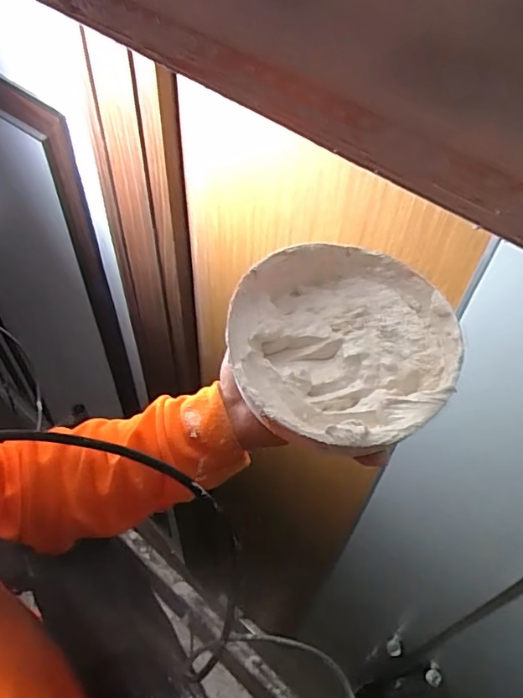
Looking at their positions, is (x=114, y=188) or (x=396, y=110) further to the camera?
(x=114, y=188)

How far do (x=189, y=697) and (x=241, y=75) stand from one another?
1.422ft

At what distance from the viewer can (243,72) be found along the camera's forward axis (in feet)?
0.791

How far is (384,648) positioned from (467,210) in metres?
1.537

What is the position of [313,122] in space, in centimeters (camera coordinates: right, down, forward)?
(2.2, -9.6, 22.9)

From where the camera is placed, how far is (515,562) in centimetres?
107.7

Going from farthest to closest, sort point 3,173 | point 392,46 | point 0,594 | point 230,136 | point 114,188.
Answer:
point 3,173, point 114,188, point 230,136, point 0,594, point 392,46

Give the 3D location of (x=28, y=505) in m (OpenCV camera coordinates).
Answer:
(-0.183, 0.123, 0.422)

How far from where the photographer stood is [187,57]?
0.830ft

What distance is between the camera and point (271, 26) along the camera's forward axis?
22.3 centimetres

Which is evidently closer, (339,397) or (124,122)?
(339,397)

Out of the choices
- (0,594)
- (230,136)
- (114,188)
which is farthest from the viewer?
(114,188)

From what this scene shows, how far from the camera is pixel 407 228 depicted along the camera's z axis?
68.1 centimetres

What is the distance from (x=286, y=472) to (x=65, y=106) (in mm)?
1005

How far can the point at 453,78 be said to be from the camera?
0.185 m

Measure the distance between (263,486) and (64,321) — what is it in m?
0.693

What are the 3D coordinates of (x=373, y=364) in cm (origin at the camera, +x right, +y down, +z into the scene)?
(8.6, 1.2, 41.5)

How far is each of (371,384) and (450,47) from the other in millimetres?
265

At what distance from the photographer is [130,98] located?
805mm

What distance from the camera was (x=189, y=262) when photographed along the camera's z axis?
1022mm

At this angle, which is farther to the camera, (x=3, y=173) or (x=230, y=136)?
(x=3, y=173)

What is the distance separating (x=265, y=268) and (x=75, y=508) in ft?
0.791

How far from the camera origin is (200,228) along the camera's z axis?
0.944m
